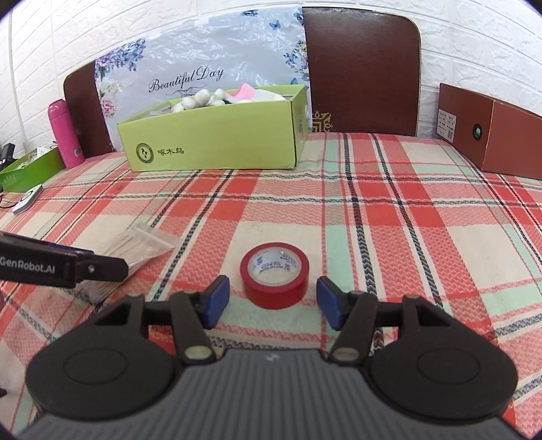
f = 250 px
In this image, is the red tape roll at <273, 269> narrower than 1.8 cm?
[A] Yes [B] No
[B]
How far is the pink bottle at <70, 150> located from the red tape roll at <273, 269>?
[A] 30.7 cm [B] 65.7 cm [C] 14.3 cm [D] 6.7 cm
[B]
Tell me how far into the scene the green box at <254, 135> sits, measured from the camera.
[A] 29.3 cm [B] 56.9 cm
[A]
